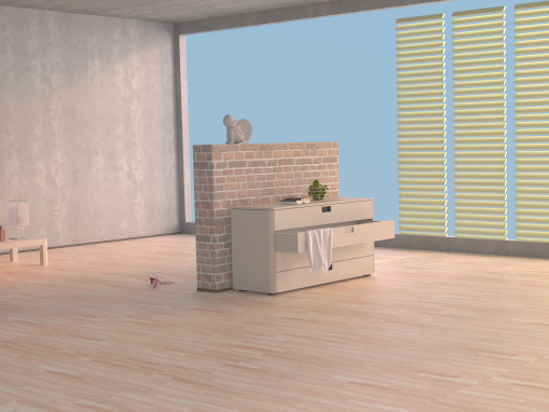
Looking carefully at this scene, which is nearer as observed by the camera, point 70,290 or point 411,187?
point 70,290

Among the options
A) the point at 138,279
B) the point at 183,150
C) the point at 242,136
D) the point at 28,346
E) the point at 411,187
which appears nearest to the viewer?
the point at 28,346

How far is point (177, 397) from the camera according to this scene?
13.4ft

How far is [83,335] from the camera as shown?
5.46 metres

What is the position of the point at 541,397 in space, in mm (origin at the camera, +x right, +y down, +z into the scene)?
(1095, 784, 3854)

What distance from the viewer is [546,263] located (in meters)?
7.87

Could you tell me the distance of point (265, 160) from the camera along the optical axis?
7207 millimetres

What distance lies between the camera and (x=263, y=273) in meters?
6.68

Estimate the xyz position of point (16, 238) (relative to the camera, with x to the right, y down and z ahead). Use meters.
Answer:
(-2.32, 0.30, 8.78)

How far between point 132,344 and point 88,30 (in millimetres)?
5998

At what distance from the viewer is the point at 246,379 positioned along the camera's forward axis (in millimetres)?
4342

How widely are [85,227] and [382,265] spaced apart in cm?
383

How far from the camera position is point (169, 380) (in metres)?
4.38

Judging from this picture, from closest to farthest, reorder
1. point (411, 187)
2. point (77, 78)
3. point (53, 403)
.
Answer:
1. point (53, 403)
2. point (411, 187)
3. point (77, 78)

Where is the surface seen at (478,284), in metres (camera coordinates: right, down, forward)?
(1.48, 0.57, 6.88)

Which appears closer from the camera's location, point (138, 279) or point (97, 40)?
point (138, 279)

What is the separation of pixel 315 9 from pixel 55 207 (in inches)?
134

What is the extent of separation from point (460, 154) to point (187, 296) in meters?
3.27

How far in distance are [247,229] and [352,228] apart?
0.77m

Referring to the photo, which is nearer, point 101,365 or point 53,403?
point 53,403

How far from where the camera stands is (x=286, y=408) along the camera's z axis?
3.84 meters

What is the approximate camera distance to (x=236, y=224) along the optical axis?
6.83 metres

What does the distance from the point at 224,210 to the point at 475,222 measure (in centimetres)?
286
